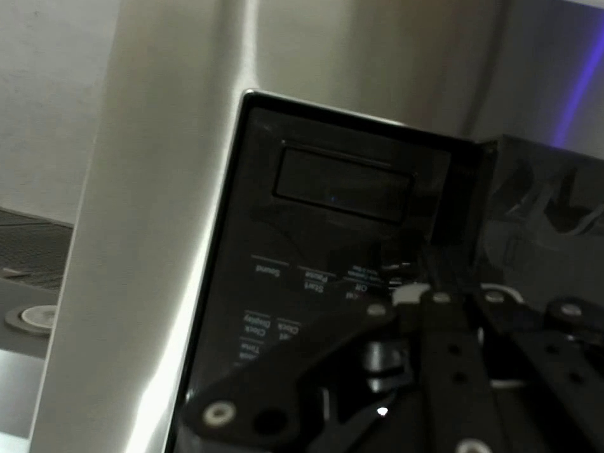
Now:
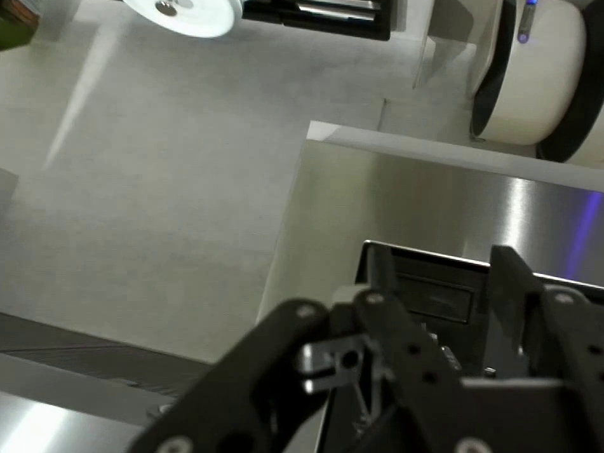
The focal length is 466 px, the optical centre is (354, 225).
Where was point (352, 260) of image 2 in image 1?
[219, 121]
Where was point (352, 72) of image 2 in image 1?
out of view
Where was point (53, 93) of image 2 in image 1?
out of view
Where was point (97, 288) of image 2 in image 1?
[3, 157]
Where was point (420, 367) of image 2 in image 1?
on the gripper
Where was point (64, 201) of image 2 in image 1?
out of view
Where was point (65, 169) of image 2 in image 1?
out of view
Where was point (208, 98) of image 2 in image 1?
out of view
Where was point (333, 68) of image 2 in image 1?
out of view
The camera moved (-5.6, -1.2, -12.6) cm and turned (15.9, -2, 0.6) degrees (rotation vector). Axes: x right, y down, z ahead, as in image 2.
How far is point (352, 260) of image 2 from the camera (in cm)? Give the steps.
In image 1: (219, 121)
Lens distortion: small
Corrected for the turn = (219, 121) rotated by (-15.9, 2, -0.6) degrees = (239, 254)
Disparity in x = 239 − 352 = -113 px
Pixels from centre = 239 − 354 = -115 px
Depth = (focal length × move right − pixels from centre × move ahead) / disparity = (466 × (-5.6) − (-115) × (-12.6)) / (-113) = (-2609.6 − 1449) / (-113) = -4058.6 / (-113) = 35.9 cm
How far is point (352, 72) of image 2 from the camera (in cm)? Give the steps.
In image 1: out of view, so can't triangulate
Depth by eye ≈ 105.3 cm
